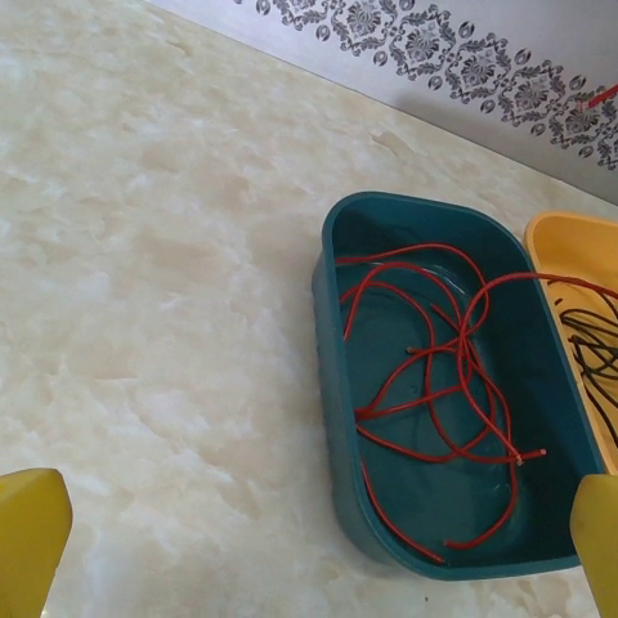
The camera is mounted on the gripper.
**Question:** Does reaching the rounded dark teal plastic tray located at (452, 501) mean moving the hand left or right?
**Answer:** right

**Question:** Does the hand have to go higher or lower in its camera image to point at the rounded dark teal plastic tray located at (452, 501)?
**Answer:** down

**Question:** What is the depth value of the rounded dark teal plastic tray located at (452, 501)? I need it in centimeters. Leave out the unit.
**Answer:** 32.8

